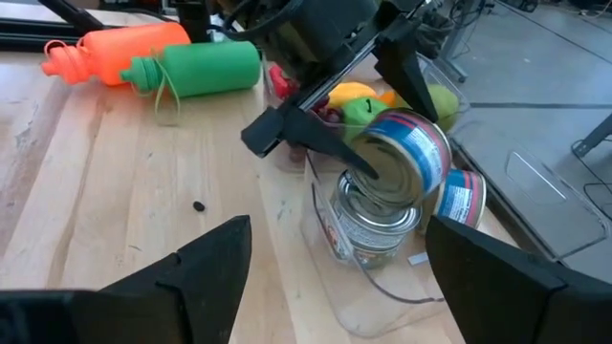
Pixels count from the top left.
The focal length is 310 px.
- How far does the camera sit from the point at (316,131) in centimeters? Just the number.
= 23.6
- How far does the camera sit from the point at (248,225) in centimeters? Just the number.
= 10.1
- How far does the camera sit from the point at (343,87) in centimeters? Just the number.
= 46.3
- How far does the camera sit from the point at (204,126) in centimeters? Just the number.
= 43.5
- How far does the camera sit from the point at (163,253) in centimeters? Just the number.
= 29.5
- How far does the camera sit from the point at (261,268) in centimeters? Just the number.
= 30.0
